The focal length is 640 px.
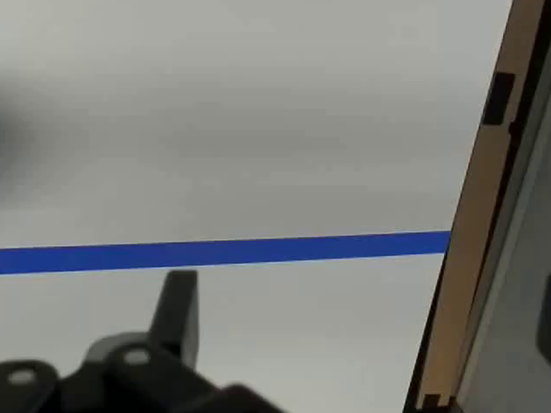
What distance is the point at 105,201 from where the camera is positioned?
49.1 cm

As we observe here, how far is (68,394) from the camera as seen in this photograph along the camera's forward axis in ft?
0.36

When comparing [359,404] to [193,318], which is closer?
[193,318]

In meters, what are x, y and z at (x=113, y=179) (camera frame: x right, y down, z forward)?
(-0.124, -0.021, 0.484)

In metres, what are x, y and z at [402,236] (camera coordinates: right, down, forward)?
(0.114, 0.027, 0.583)

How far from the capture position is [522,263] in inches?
66.79

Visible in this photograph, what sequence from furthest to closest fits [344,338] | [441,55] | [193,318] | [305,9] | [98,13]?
[344,338] > [441,55] > [305,9] > [98,13] > [193,318]

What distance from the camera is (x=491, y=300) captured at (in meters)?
1.83

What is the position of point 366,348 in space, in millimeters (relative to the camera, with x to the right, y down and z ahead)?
(90, 142, 638)

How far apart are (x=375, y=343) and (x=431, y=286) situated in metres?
0.08

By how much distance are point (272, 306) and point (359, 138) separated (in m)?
0.17

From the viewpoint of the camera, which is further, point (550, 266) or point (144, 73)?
point (550, 266)

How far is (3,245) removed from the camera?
0.49 m

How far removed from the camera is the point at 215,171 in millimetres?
503

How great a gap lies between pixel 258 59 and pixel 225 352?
27.7 centimetres

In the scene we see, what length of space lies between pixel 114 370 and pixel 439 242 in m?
0.52

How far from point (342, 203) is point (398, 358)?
8.02 inches

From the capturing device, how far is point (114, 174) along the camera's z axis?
0.48 m

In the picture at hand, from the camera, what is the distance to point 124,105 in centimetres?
45.9

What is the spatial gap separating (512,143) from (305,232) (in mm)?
1246

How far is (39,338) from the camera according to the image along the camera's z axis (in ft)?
1.75

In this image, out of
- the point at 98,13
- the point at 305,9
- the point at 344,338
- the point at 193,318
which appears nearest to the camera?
the point at 193,318

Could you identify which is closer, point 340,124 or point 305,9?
point 305,9
